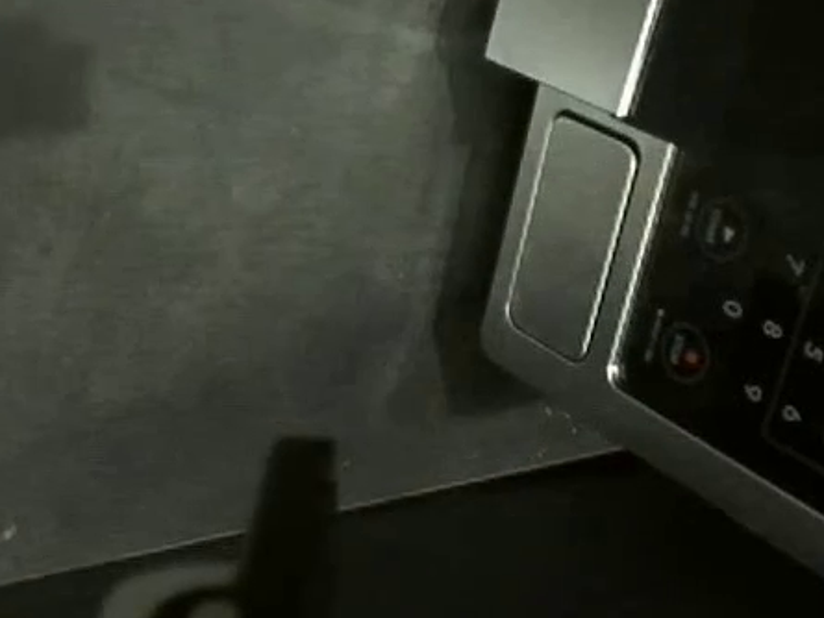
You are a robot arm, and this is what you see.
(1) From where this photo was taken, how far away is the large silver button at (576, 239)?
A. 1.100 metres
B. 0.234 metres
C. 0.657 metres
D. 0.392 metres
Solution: D
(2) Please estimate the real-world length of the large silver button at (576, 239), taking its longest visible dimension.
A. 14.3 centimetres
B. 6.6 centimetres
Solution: B
